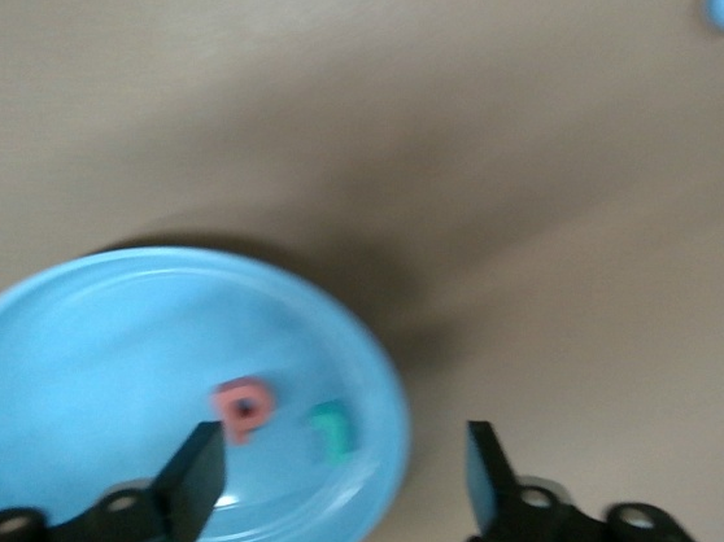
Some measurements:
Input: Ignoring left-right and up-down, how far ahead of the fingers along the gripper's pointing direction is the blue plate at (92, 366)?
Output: 61 millimetres
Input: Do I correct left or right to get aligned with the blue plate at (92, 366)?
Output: left
